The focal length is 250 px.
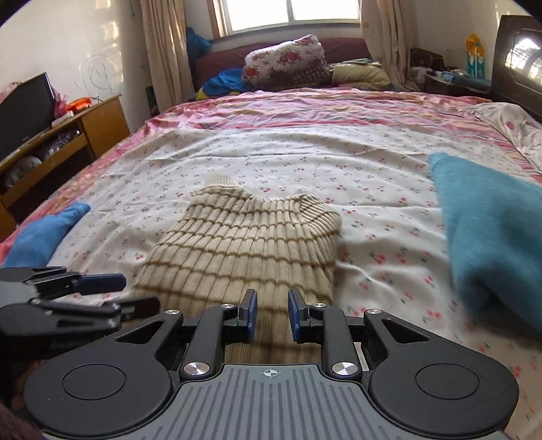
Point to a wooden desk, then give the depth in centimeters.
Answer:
(68,135), 99.1 centimeters

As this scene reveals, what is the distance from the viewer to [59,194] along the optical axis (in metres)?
0.642

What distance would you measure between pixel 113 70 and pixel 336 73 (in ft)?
6.237

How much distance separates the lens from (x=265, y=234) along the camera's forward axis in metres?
0.248

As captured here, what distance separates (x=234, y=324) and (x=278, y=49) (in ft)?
6.086

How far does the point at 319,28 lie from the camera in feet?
5.477

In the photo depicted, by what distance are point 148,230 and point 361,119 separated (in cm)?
61.9

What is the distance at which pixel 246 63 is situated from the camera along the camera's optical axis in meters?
1.532

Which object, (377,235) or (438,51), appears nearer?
(377,235)

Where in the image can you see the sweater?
(491, 237)

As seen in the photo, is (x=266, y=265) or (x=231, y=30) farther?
(x=231, y=30)

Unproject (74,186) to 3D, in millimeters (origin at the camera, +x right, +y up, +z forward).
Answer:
(-616, 147, 603)

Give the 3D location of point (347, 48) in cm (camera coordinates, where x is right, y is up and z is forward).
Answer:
(61.1, 148.5, 156.7)

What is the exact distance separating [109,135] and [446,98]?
189.7cm

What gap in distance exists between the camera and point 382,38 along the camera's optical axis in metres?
1.428

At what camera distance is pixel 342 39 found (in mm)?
1576

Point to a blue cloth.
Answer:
(47, 230)

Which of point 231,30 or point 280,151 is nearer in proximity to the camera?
point 280,151

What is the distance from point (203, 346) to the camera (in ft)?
0.215

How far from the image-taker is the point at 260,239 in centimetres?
24.1
